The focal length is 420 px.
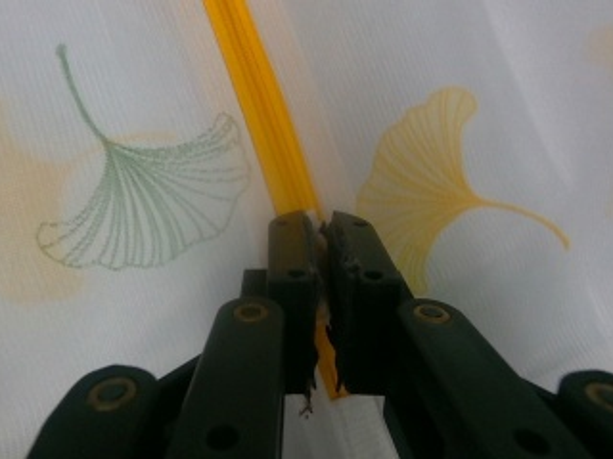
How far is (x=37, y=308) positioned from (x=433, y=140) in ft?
0.395

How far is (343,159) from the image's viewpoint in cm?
10.9

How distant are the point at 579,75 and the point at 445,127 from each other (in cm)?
4.8

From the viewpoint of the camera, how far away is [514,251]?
0.127m

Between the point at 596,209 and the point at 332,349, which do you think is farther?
the point at 596,209

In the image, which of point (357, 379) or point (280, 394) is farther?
point (357, 379)

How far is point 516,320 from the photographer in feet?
0.413

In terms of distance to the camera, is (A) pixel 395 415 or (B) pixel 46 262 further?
(B) pixel 46 262

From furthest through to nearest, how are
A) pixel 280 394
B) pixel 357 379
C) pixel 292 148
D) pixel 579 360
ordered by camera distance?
pixel 579 360 → pixel 292 148 → pixel 357 379 → pixel 280 394

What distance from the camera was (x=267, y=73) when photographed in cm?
11.0

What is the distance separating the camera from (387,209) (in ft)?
0.400

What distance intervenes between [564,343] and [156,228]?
0.123 metres

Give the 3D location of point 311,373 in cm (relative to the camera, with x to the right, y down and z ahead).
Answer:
(0.1, 2.7, 7.9)

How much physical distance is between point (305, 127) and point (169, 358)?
0.066 m

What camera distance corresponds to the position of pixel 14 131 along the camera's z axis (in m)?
0.107

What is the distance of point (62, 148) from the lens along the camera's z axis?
10.8 centimetres

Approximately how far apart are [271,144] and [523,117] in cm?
8.0

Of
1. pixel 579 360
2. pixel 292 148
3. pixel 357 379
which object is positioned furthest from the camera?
pixel 579 360

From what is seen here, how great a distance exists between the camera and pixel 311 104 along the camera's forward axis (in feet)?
0.378

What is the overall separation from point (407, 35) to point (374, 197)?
0.163 feet

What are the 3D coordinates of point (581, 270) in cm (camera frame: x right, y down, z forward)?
(8.2, 1.2, 13.0)

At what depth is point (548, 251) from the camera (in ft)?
0.422

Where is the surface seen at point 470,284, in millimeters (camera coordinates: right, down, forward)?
(47, 16, 124)
